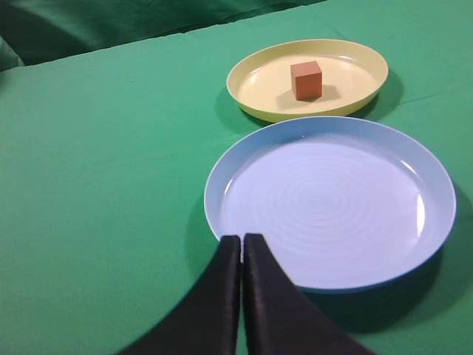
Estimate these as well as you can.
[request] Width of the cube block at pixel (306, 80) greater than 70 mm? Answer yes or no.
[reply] No
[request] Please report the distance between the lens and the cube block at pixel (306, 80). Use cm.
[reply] The camera is 43.8 cm from the cube block at pixel (306, 80).
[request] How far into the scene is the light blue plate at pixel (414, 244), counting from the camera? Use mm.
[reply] Maybe 270 mm.
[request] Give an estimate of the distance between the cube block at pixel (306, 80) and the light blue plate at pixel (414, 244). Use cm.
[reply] About 23.7 cm apart.
